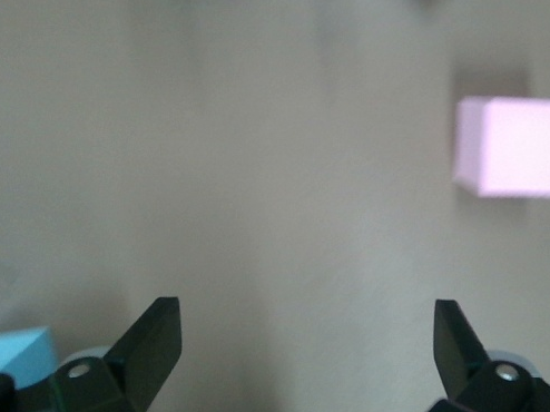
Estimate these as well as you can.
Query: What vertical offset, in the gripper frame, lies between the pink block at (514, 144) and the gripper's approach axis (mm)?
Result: 62 mm up
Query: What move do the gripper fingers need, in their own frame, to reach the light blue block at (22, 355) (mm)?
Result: 230 mm to the left / 102 mm down / 157 mm forward
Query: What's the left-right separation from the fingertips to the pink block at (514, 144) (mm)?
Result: 130 mm to the right
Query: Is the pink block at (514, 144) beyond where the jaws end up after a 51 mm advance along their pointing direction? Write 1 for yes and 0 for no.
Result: 1
